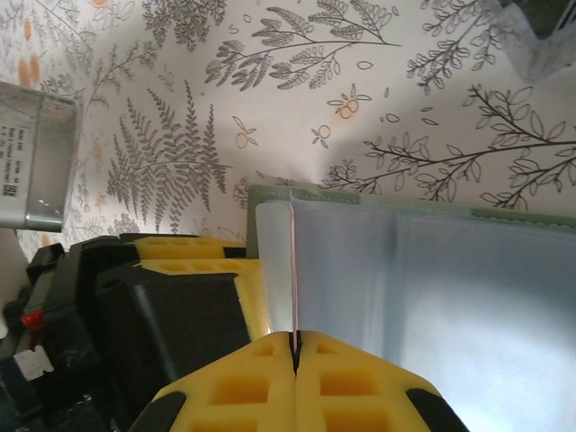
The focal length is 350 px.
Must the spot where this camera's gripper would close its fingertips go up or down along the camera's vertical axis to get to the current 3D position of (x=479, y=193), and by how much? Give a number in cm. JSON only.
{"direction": "up", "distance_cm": 4.3}

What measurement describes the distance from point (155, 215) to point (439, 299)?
0.200m

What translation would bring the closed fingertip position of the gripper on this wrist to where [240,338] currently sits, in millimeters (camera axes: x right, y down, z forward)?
(-21, 12, 43)

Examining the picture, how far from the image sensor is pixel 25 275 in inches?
5.59

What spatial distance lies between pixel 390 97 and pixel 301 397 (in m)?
0.108

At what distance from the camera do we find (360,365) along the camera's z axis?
0.071 metres

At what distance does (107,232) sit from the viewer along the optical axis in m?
0.312

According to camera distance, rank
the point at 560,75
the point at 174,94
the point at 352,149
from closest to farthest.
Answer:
the point at 560,75, the point at 352,149, the point at 174,94

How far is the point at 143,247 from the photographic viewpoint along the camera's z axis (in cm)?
15.9

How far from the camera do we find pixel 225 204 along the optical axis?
0.200 m

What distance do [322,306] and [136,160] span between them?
182 millimetres

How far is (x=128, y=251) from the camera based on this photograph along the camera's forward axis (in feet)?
0.512

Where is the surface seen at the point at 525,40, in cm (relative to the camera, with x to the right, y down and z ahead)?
(6.9, -5.1, 10.2)

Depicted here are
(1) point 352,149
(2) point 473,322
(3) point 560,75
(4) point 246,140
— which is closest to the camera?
(3) point 560,75

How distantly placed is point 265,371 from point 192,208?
0.166 meters

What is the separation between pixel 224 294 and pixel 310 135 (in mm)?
77

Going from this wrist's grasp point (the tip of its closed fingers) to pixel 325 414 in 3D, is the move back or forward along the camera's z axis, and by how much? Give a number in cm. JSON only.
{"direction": "back", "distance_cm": 3.6}

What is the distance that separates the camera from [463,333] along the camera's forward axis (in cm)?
12.5

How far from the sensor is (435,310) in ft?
0.425

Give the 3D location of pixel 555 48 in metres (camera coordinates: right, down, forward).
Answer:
(0.074, -0.047, 0.098)

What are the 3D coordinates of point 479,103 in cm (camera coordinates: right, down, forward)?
(6.1, -3.6, 11.2)

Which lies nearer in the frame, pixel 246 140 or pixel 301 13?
pixel 301 13

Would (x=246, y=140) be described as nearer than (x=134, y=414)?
No

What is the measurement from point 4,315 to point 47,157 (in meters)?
0.053

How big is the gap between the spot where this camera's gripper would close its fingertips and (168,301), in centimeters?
5.0

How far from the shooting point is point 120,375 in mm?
117

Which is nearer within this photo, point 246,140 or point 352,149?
point 352,149
